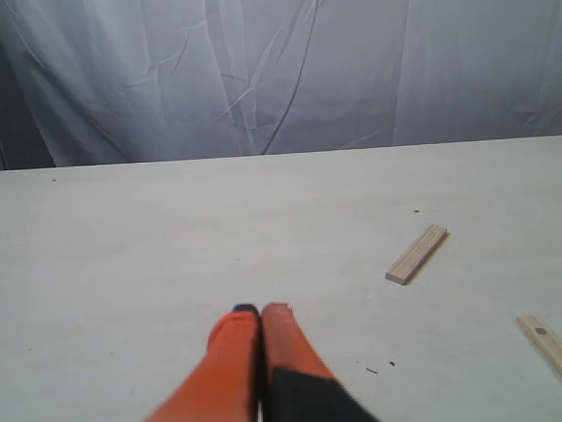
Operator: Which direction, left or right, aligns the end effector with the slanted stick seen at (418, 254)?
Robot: right
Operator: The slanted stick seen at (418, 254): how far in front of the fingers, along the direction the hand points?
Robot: 332 millimeters
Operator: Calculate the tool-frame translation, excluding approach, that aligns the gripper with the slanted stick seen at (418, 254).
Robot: right: 160 millimeters; down: 137 millimeters
